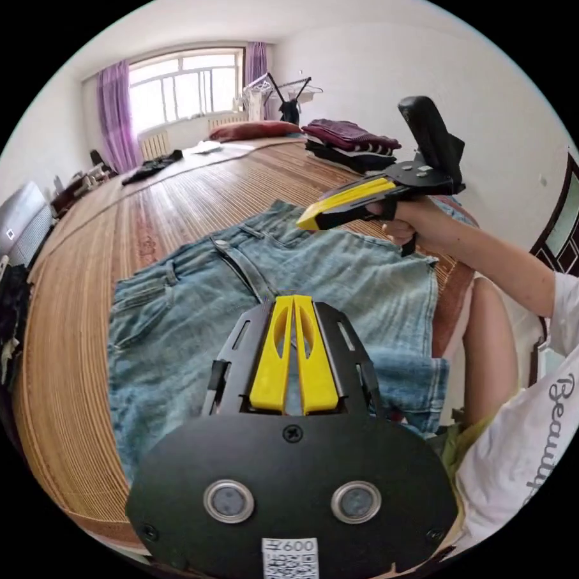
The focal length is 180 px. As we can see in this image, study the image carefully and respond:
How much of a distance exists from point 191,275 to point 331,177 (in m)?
0.934

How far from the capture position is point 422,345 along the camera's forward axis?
0.346 meters

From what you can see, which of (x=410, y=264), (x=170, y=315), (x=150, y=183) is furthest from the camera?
(x=150, y=183)

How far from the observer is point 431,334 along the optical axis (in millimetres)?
359

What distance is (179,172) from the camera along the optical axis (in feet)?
3.571

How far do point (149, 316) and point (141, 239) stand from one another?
17.67 inches

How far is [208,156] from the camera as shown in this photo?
1.327m

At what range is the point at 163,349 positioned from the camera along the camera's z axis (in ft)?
1.046

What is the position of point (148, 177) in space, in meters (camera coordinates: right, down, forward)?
(-1.242, -0.999, 1.129)

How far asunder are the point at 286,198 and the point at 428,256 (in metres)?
0.616

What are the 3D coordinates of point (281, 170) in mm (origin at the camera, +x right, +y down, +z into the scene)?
(-49, -730, 977)

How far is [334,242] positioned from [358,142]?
3.125ft

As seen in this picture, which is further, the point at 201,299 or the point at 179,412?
the point at 201,299

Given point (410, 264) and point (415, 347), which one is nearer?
point (415, 347)

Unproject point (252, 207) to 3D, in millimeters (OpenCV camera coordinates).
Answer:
(-154, -342, 698)

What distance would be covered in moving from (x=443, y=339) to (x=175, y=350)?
0.661 metres

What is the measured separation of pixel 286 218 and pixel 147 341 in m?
0.564

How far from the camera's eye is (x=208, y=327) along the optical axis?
1.166 feet

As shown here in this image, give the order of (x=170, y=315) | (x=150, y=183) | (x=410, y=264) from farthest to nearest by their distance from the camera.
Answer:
(x=150, y=183) > (x=410, y=264) > (x=170, y=315)

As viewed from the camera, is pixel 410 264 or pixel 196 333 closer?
pixel 196 333

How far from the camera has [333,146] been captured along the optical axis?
0.979 metres

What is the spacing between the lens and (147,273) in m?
0.437

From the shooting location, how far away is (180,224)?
2.079 ft
